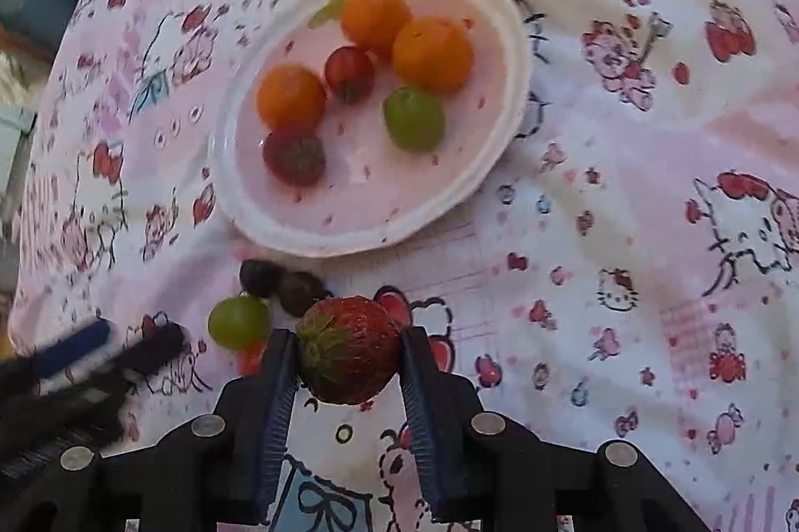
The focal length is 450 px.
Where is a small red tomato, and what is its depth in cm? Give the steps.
Position in the image: (348, 66)
Opposite edges: (325, 75), (374, 75)
Apparent size = 374 - 325 = 49 px
True size ≈ 2.8 cm
Distance from the camera = focal length · true size / apparent size = 450 · 2.8 / 49 = 25.7 cm
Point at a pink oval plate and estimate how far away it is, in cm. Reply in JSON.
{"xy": [379, 193], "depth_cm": 23.4}
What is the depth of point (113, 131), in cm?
35.1
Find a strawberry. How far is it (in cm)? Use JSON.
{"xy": [348, 336], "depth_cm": 10.9}
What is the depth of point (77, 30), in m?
0.42
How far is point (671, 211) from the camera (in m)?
0.14
